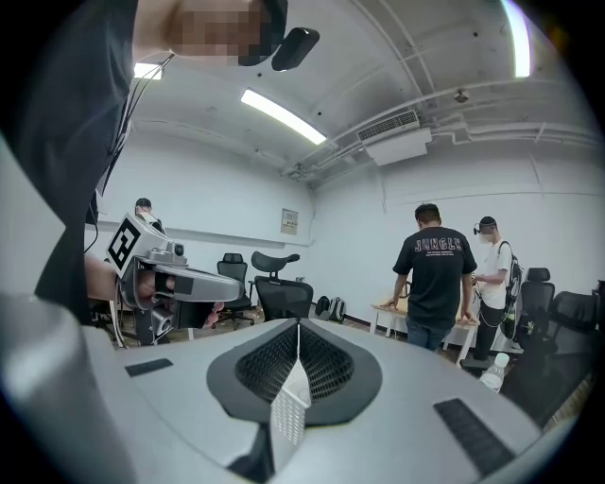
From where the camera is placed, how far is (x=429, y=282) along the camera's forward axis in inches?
27.18

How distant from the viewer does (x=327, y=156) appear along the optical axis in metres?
2.593

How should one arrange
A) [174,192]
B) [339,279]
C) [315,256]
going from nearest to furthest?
[174,192], [339,279], [315,256]

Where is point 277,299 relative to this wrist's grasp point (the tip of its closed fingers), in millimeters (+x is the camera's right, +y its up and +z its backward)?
(-167, -353, -966)

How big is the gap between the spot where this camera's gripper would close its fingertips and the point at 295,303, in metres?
0.995

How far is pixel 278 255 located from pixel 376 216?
2198 millimetres

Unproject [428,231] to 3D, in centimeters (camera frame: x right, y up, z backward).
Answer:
(85.6, 10.8, -75.6)

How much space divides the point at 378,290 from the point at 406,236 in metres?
1.052

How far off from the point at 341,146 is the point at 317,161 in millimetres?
664

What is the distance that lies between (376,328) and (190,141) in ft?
15.891

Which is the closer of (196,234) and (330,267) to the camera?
(196,234)

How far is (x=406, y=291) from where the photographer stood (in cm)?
152.9

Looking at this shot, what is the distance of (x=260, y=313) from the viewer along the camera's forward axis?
2579mm

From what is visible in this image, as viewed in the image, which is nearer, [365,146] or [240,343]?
[240,343]

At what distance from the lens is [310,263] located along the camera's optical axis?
146.32 inches

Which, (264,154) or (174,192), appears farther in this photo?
(264,154)

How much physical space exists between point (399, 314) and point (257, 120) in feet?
10.758

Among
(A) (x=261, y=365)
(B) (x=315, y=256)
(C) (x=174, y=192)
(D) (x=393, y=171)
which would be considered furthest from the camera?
(B) (x=315, y=256)

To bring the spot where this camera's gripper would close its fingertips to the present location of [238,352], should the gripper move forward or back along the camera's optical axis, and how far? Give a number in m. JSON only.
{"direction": "back", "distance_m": 0.047}

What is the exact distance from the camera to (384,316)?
7.071 ft

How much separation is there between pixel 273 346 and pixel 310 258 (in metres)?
3.676

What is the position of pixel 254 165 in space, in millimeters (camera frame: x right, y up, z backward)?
(-960, 1742, -2738)

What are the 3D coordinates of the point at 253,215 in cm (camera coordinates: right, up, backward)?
(-92.5, 65.0, -276.4)

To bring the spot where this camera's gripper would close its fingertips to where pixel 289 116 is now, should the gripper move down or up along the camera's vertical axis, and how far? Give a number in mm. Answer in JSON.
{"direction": "up", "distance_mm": 1689}

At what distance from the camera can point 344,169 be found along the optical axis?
2.914 meters

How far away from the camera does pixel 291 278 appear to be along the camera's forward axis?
3.400m

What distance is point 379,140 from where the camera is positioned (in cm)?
169.2
